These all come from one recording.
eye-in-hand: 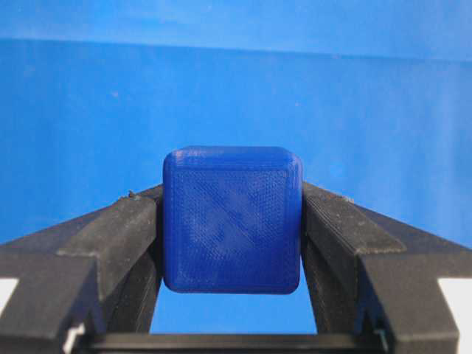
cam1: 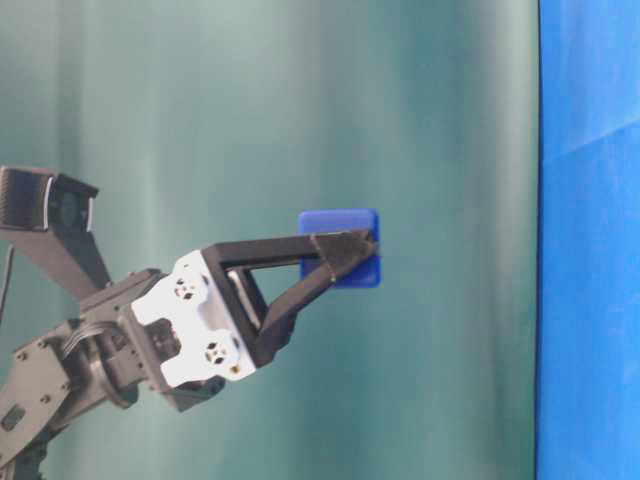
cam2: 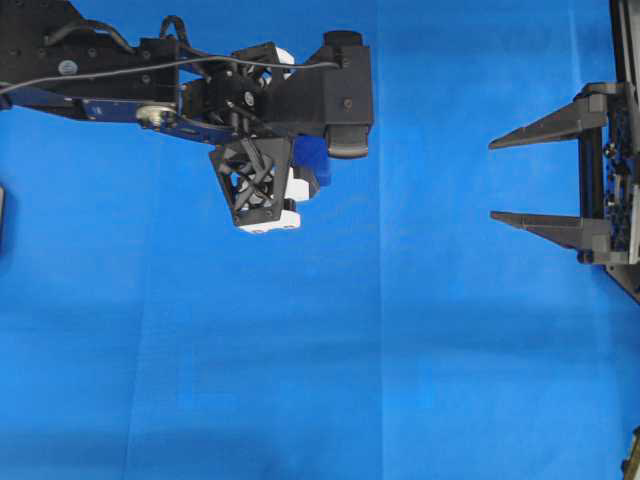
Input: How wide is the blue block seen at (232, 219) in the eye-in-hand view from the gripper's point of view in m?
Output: 0.038 m
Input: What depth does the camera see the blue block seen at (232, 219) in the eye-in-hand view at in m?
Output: 0.130 m
